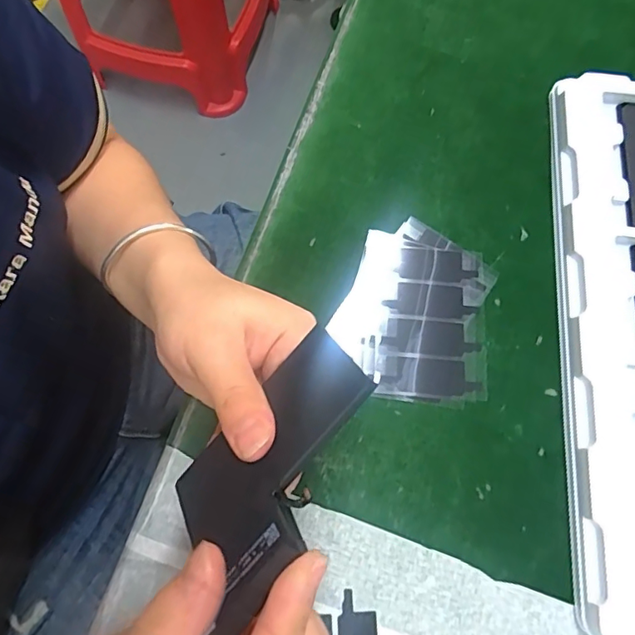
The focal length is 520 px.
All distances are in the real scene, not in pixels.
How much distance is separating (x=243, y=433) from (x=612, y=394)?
0.206 m

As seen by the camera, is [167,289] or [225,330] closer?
[225,330]

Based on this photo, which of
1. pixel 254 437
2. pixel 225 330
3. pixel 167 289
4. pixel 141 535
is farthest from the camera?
pixel 141 535

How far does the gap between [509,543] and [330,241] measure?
0.187m

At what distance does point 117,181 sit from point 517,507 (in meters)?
0.307

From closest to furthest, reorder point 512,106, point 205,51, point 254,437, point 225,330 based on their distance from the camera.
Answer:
point 254,437
point 225,330
point 512,106
point 205,51

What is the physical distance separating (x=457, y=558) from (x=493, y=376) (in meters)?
0.095

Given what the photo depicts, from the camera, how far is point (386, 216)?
313mm

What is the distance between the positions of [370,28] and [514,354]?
0.785 feet

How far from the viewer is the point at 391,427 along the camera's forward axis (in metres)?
0.290

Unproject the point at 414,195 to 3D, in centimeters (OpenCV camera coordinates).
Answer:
(6.1, -7.8, 31.8)

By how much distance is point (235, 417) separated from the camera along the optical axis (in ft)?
0.650

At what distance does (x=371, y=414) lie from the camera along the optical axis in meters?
0.293

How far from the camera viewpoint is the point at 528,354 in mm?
304

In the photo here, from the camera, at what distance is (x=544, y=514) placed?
285 millimetres

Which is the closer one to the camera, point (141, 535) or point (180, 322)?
point (180, 322)

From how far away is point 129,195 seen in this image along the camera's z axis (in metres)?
0.323

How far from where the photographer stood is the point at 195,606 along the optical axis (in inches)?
6.79

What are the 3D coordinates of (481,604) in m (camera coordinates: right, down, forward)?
(0.081, 0.141, 0.276)

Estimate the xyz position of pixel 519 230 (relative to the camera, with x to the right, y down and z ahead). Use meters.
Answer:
(0.125, -0.055, 0.317)

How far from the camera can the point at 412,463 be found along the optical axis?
0.286 meters

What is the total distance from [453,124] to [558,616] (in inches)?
11.12

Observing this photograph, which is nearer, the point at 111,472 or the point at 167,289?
the point at 167,289
